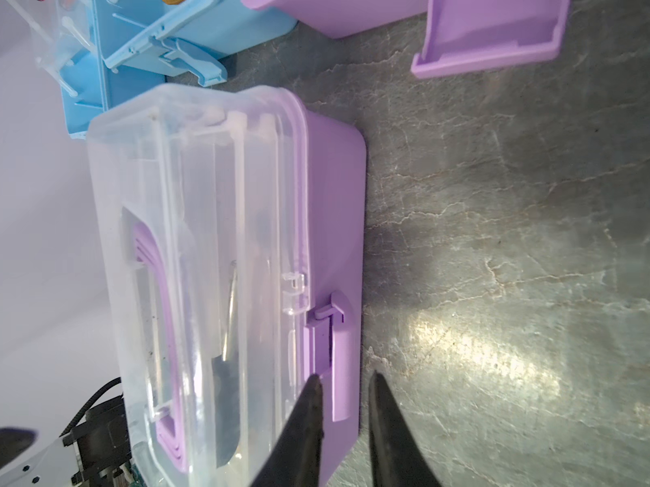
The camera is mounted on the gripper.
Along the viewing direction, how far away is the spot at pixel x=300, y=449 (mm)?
About 68 mm.
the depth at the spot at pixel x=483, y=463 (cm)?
I'd say 17.1 cm.
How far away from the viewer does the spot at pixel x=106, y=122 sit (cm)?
I'd estimate 15.9 cm.
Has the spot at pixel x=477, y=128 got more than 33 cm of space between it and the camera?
Nope.
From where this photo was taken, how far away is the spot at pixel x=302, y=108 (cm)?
The spot at pixel x=302, y=108 sits about 13.0 cm away.
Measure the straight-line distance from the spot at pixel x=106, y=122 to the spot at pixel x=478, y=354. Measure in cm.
They're about 25.0 cm apart.
